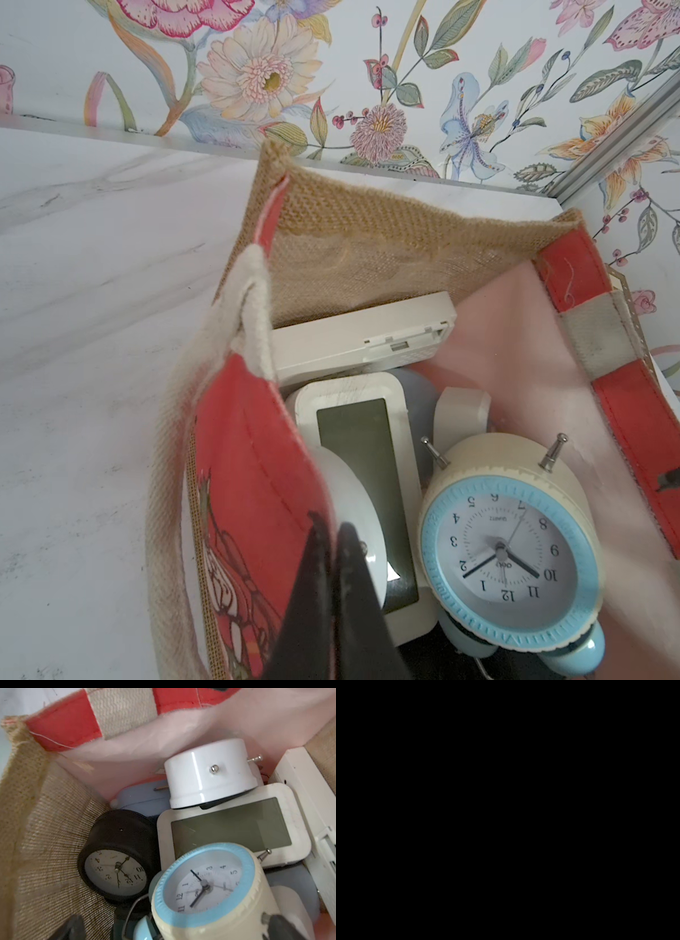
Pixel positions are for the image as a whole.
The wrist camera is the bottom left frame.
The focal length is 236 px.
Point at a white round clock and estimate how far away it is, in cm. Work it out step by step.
Location: (211, 773)
Opposite edges: (203, 745), (217, 799)
Apparent span = √((217 - 203)² + (799 - 745)²) = 56 px
Real span ≈ 4.3 cm
Depth = focal length × real span / apparent span = 236 × 4.3 / 56 = 18.1 cm
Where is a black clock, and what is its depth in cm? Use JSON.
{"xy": [117, 866], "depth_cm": 23.9}
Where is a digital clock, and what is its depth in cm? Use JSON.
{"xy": [232, 827], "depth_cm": 22.4}
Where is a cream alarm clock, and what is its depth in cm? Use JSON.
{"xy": [211, 923], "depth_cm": 13.3}
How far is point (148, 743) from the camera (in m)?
0.174
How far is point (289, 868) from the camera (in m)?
0.217
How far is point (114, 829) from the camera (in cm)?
23.3
